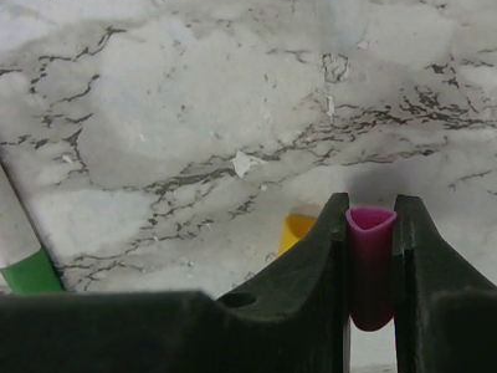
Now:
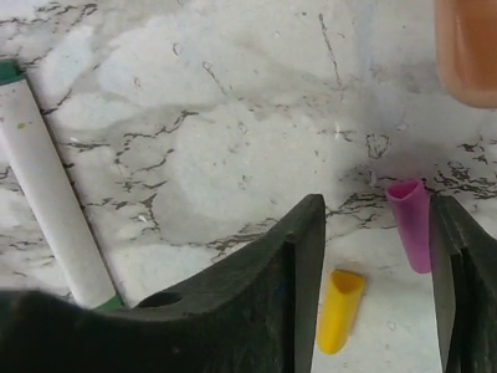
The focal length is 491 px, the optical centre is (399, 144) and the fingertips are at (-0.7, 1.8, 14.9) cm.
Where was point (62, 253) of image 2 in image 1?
out of view
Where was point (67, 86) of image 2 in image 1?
out of view
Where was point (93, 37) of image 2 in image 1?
out of view
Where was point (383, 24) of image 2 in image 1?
out of view
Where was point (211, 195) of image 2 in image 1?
[146, 130]
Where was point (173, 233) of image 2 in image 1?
[104, 175]
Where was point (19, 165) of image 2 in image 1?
out of view
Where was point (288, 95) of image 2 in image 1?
[231, 7]
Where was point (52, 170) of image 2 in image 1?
out of view
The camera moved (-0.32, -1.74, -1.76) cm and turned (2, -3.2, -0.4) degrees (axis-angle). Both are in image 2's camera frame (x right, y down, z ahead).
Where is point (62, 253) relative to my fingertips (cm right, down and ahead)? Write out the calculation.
In image 1: out of view, so can't triangulate
Depth ~ 17.0 cm
Right of the camera ~ -11.9 cm
Down from the camera ~ 3.9 cm
Offset = (right, down, depth) - fingertips = (-11.9, 3.9, 17.0) - (-0.7, 1.8, 14.9) = (-11.2, 2.1, 2.1) cm
Between the fingers? no
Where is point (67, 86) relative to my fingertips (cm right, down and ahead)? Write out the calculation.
In image 1: out of view, so can't triangulate
Depth ~ 15.8 cm
Right of the camera = (x - centre x) * depth / focal length = (67 - 399) * 15.8 / 491 = -10.7 cm
Down from the camera = (y - centre y) * depth / focal length = (86 - 144) * 15.8 / 491 = -1.9 cm
Offset = (right, down, depth) - fingertips = (-10.7, -1.9, 15.8) - (-0.7, 1.8, 14.9) = (-10.0, -3.7, 0.9) cm
Between the fingers? no
